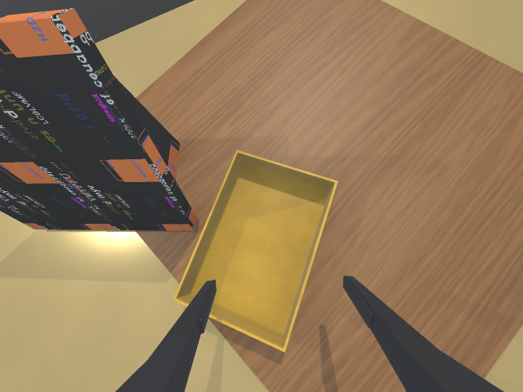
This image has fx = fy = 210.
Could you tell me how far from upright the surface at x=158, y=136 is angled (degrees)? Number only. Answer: 0
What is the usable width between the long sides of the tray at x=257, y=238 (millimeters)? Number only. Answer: 86
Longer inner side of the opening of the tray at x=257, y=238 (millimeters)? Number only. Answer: 126
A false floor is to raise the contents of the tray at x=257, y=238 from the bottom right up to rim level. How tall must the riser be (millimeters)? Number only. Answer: 22
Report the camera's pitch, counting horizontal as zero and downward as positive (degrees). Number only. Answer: 75
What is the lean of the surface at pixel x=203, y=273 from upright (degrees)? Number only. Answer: 90
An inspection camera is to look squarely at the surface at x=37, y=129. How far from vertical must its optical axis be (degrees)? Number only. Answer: 66
